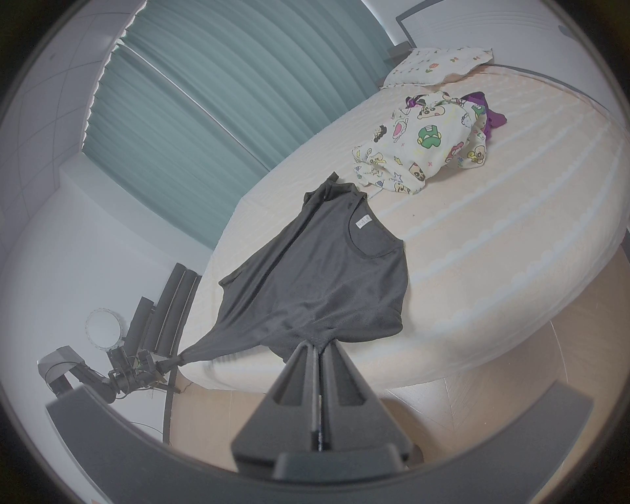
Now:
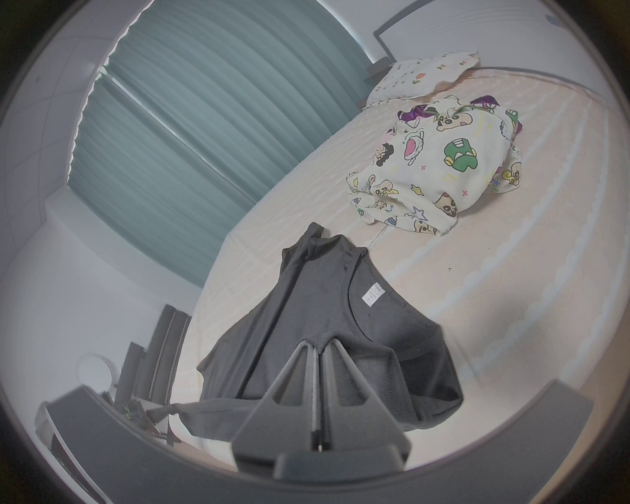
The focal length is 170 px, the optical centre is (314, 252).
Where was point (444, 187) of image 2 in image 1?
[414, 159]
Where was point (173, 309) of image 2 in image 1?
[183, 268]
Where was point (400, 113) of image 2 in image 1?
[408, 99]
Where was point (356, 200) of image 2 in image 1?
[357, 168]
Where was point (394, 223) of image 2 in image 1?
[381, 185]
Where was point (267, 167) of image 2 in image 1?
[283, 136]
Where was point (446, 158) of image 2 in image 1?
[418, 139]
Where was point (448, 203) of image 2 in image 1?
[417, 170]
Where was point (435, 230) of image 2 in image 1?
[409, 190]
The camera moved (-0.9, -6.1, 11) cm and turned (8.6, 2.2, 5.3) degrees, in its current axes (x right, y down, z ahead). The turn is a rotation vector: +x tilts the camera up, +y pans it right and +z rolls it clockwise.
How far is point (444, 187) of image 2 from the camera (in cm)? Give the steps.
Match in image 1: (414, 159)
Lens distortion: too large to triangulate
Depth ≈ 17.2 cm
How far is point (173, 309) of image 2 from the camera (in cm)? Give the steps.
Match in image 1: (183, 268)
Lens distortion: too large to triangulate
Depth ≈ 177.9 cm
